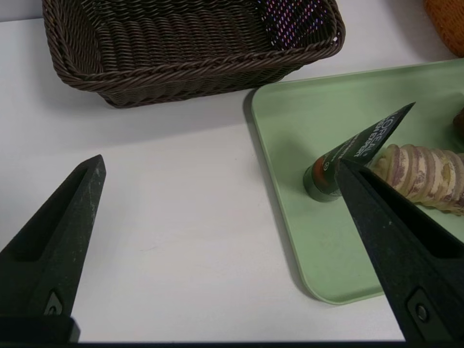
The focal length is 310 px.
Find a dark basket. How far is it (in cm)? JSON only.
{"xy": [143, 51], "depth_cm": 40.8}
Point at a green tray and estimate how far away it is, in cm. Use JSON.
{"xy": [312, 111], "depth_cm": 39.8}
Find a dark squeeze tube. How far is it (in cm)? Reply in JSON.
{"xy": [360, 148], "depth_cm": 27.1}
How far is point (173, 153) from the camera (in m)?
0.369
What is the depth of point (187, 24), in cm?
42.8
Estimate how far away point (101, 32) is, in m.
0.409
